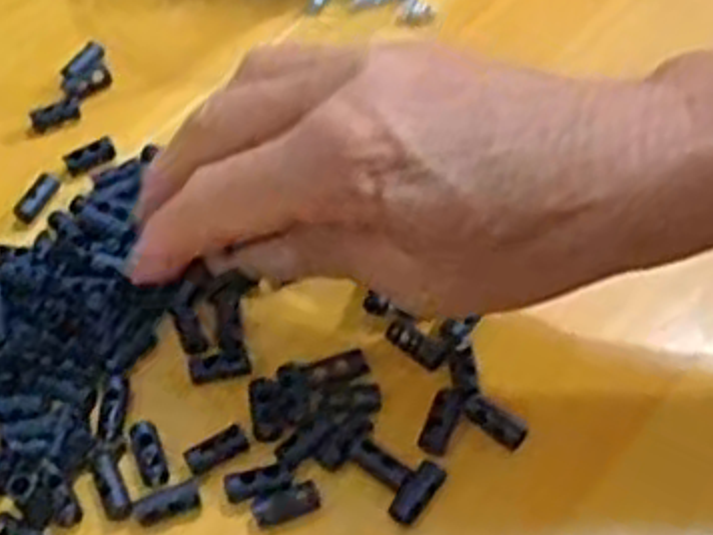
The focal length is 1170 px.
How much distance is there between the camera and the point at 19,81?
1.452 ft

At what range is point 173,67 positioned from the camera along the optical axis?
439 millimetres

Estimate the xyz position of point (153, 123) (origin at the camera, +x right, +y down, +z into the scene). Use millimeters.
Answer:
(-73, -52, 418)

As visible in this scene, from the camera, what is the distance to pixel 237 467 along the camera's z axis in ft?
1.073

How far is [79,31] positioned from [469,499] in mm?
251

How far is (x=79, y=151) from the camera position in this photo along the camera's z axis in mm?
405

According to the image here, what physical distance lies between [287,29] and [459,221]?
0.625 feet

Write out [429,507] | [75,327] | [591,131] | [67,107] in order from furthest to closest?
[67,107], [75,327], [429,507], [591,131]

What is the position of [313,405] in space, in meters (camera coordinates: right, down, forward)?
(-0.012, 0.040, 0.336)

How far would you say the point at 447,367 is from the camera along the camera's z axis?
33.7 centimetres

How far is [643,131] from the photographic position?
27.4 cm

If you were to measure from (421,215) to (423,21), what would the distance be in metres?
0.181

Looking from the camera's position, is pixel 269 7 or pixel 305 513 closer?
pixel 305 513

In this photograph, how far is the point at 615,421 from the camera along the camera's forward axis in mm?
329

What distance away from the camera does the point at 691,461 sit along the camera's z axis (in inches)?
12.78

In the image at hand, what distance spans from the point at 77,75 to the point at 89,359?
135 millimetres

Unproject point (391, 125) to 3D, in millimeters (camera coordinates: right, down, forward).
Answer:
(8, -34, 277)

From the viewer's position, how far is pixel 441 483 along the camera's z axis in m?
0.319

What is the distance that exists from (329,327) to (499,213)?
9.2 centimetres

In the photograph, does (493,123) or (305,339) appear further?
(305,339)

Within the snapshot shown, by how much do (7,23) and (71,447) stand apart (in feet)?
0.681

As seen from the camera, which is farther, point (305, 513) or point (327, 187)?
point (305, 513)

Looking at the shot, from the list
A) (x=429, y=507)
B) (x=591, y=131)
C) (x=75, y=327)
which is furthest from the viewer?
(x=75, y=327)
